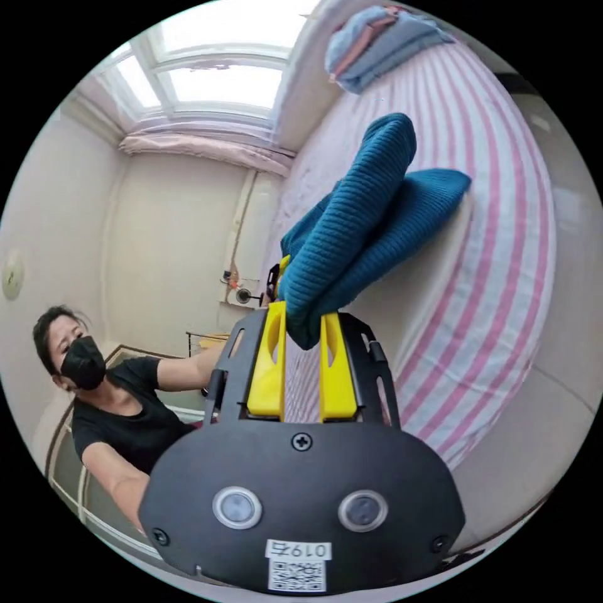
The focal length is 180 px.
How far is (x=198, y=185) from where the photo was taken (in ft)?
6.274

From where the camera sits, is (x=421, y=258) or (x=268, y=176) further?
(x=268, y=176)

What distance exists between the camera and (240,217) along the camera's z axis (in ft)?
7.172

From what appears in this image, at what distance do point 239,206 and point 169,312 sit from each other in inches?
74.48

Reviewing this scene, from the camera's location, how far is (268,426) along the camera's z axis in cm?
4.8

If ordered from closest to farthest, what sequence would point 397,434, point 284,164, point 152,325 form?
point 397,434
point 284,164
point 152,325

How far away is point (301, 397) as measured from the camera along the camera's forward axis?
566mm

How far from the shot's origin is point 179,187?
183.5cm

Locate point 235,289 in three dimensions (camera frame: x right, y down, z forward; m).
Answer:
(-1.022, -0.255, 2.474)

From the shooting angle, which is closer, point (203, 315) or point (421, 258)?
point (421, 258)

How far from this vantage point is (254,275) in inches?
96.92

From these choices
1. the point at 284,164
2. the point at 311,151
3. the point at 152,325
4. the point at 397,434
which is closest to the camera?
the point at 397,434

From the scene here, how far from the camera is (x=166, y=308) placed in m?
2.219

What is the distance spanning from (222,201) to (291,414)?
8.676ft

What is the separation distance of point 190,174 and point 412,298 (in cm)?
309.0

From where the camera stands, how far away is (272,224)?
90.47 inches

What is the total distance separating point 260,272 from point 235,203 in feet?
3.546

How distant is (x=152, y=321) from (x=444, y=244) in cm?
329.5

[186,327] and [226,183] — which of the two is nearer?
[226,183]

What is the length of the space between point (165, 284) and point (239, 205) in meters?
1.590

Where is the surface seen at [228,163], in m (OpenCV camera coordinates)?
(-1.092, -2.065, 1.909)

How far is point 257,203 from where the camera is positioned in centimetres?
217.3

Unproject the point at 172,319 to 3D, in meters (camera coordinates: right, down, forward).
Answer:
(-2.068, 0.191, 2.304)
